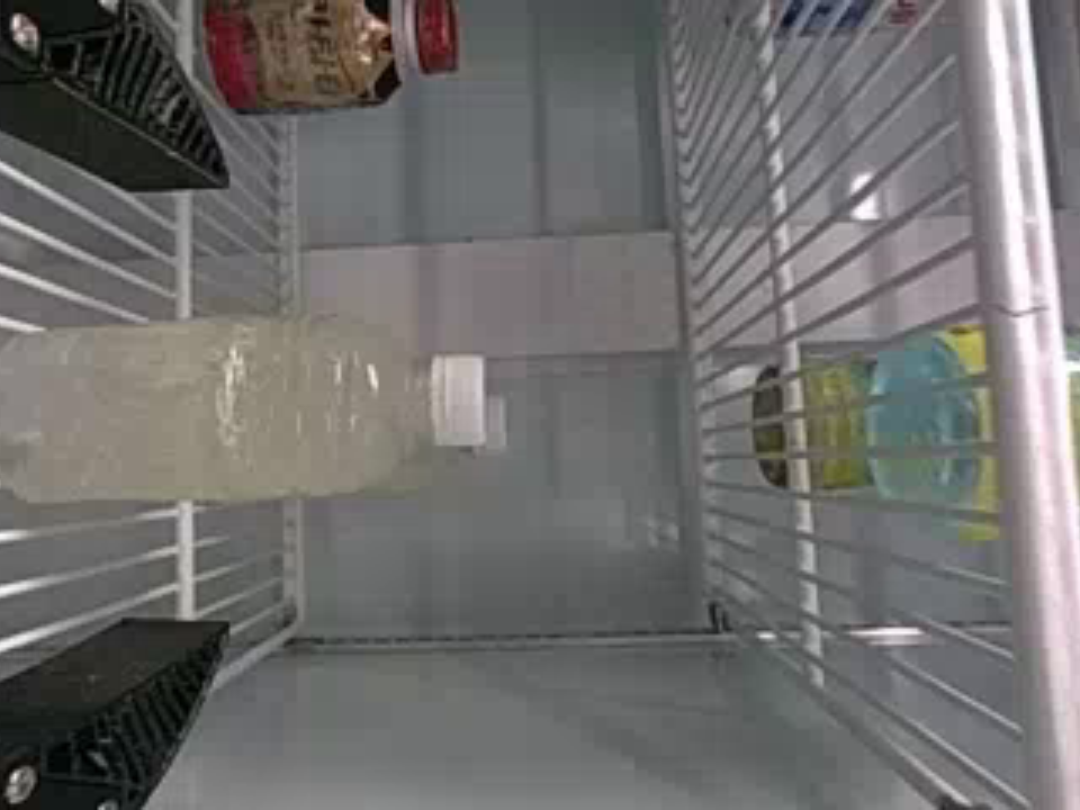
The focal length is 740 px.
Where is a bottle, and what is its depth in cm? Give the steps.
Pixel: (305, 55)
Opposite edges: (210, 57), (457, 57)
Apparent size = 457 - 210 = 247 px
Actual size ~ 12.7 cm
Distance = focal length * actual size / apparent size = 740 * 12.7 / 247 = 38.0 cm
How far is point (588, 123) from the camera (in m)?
0.538
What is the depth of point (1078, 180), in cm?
51.2
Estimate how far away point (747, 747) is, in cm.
29.3
